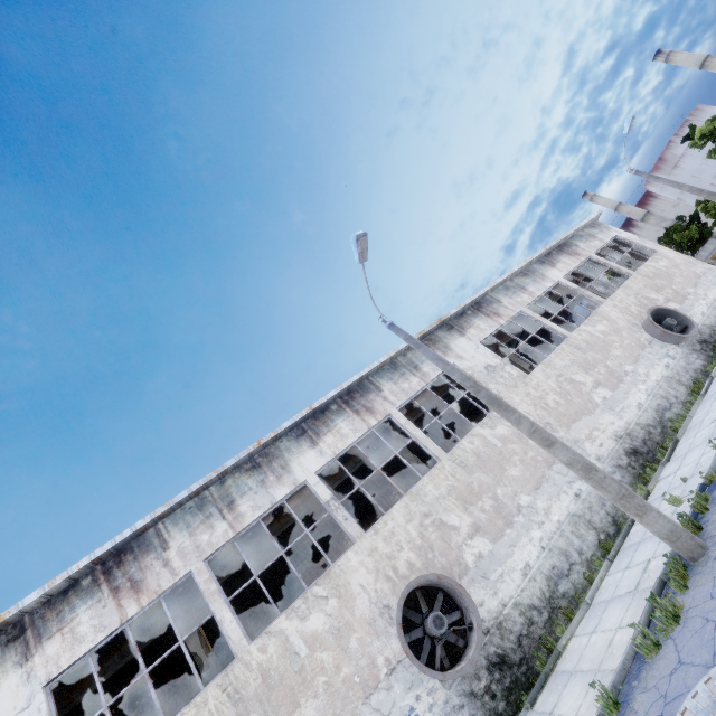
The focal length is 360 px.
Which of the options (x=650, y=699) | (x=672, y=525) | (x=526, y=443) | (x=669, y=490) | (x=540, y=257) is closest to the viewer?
(x=650, y=699)

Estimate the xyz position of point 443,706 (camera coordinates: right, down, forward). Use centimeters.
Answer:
(207, 843, 866)

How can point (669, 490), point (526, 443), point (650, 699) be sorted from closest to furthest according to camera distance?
1. point (650, 699)
2. point (669, 490)
3. point (526, 443)

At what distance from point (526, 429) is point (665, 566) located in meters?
3.70

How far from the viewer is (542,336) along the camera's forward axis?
108ft

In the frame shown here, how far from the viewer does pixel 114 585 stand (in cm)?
1004

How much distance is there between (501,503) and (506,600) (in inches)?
109

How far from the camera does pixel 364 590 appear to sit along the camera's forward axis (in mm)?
10188

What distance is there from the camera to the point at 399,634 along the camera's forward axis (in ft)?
29.6

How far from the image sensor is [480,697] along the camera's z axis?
28.8ft

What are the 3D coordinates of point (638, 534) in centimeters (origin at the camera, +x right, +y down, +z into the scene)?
(799, 503, 1021)

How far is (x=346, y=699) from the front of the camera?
8672 mm

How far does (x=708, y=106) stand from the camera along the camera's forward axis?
5666 centimetres

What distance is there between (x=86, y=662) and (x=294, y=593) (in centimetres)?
1296

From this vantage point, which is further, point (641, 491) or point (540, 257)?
point (540, 257)

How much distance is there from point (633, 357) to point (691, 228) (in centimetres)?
3563

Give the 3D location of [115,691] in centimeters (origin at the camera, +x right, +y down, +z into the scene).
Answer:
(-1145, 1578, 1692)

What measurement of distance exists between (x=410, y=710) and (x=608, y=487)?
23.2 ft

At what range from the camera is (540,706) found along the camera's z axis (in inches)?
313

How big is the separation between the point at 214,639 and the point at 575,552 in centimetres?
2238

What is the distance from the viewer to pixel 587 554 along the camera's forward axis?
36.2 feet

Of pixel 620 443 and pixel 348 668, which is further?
pixel 620 443

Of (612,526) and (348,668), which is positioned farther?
(612,526)
